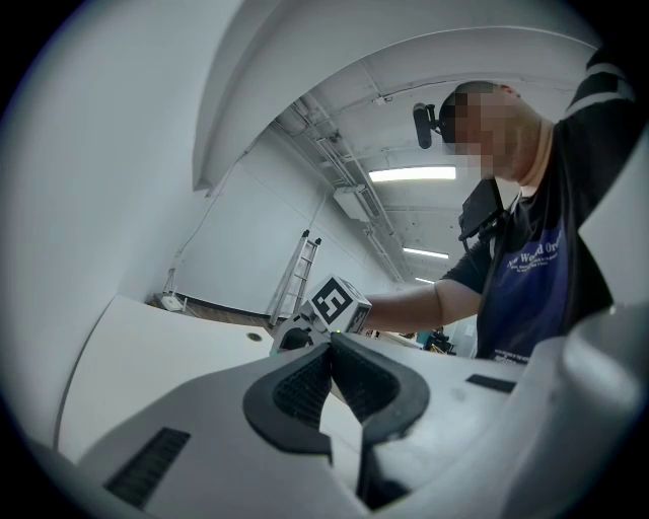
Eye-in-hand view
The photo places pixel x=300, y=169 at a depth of 9 ft.
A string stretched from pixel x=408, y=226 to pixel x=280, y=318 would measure 13 ft.
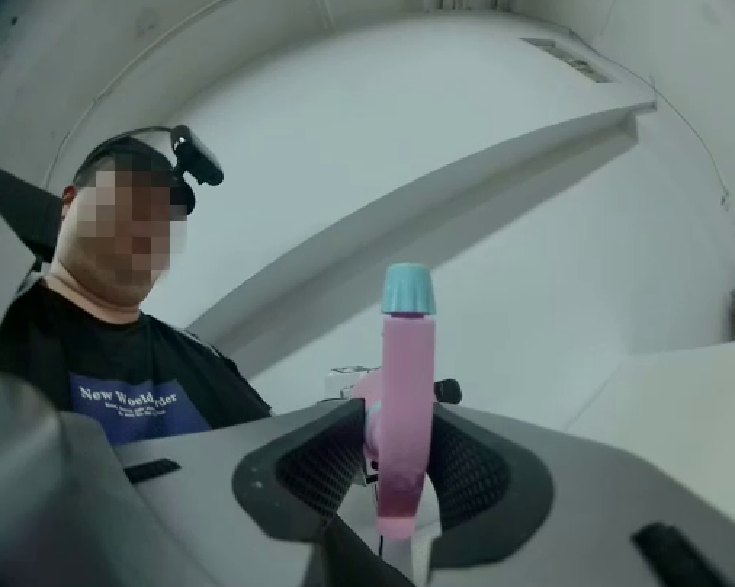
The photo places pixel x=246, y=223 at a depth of 2 ft.
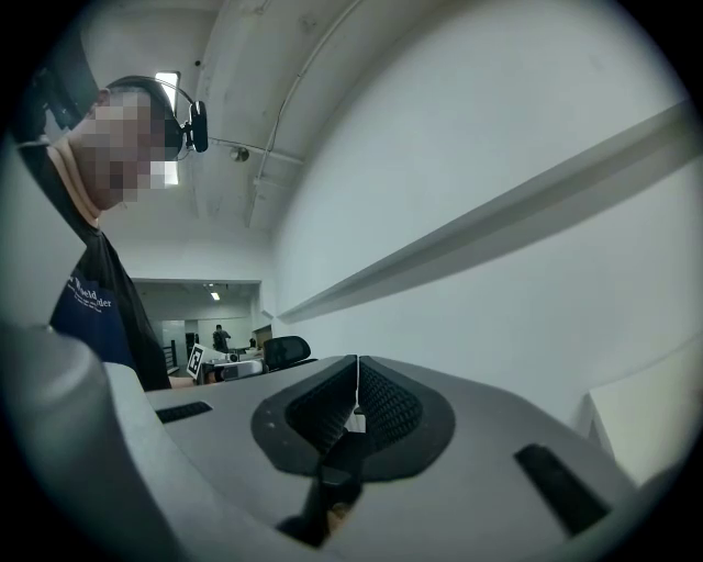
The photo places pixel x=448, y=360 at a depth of 2 ft.
